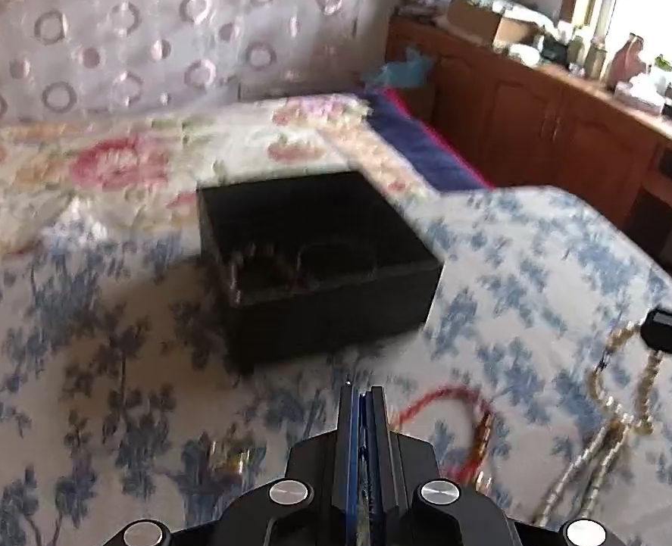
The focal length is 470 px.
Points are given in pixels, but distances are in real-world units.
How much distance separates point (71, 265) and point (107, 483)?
190 mm

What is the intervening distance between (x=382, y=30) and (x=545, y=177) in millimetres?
1194

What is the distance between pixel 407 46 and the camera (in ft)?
6.68

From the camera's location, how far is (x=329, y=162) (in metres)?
1.14

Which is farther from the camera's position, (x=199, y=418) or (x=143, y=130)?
(x=143, y=130)

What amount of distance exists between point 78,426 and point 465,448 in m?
0.22

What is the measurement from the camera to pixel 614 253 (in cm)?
41.2

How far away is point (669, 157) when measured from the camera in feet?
3.55

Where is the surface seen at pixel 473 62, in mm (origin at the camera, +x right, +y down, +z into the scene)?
(545, -854, 1687)

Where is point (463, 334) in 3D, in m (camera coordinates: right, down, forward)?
(0.086, 0.042, 0.307)

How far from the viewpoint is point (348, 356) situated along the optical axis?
0.28 metres

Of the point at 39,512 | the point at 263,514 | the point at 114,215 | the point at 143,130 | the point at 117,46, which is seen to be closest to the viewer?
the point at 263,514

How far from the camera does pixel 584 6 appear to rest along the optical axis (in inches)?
62.51

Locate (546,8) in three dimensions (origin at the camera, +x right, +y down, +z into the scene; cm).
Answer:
(93.6, -121.3, 171.4)

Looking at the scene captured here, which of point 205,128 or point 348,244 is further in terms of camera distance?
point 205,128

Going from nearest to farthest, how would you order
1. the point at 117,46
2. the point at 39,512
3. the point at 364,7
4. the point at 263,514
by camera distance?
the point at 263,514
the point at 39,512
the point at 117,46
the point at 364,7

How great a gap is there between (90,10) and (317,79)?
113.4 cm

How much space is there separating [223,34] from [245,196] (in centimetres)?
188.4

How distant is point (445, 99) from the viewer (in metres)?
1.89

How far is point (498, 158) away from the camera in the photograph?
5.561 feet

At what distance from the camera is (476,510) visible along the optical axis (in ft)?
0.23

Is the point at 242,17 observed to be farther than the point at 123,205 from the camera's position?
Yes

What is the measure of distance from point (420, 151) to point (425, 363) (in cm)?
106.1
